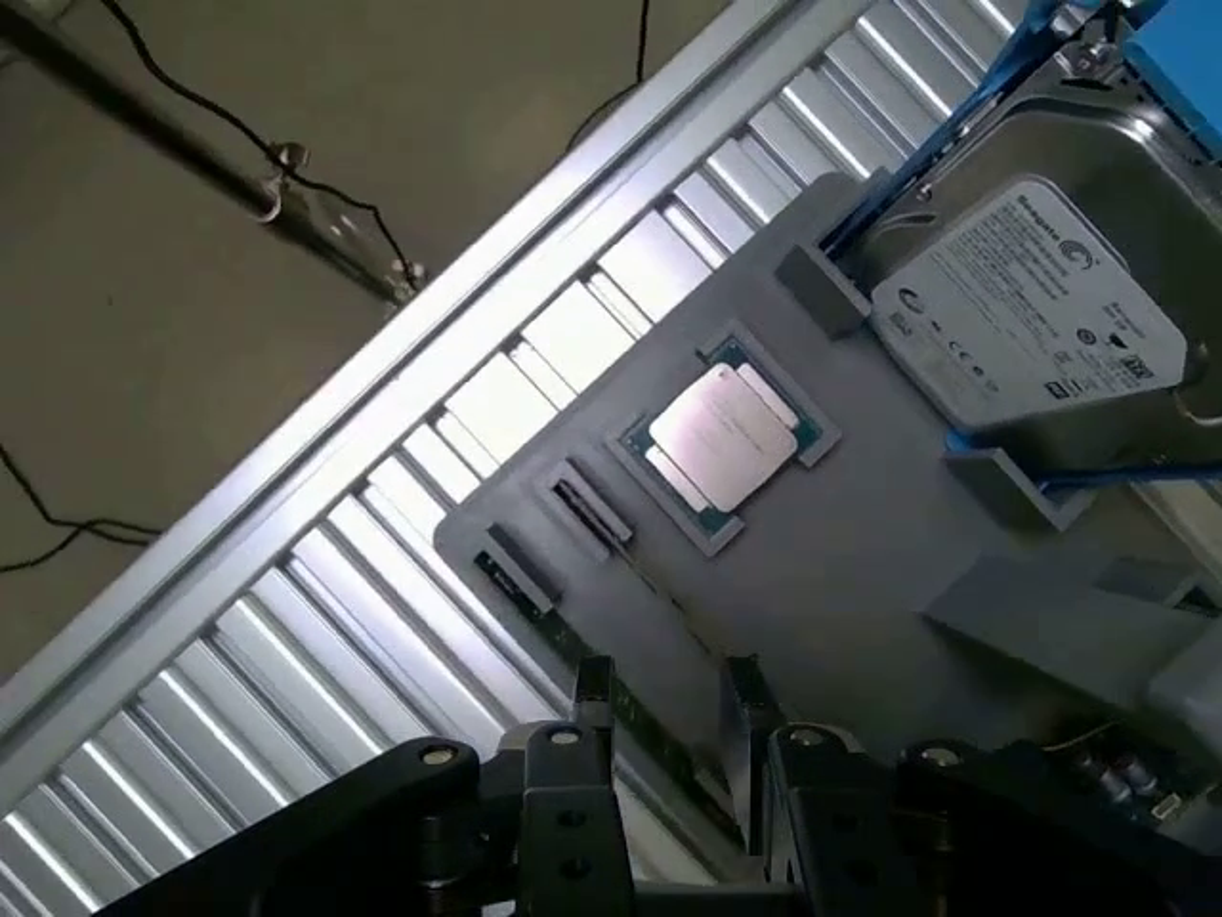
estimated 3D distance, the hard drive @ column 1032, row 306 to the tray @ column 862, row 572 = 0.119 m
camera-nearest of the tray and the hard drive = The hard drive
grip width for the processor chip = 0.044 m
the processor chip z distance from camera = 0.263 m
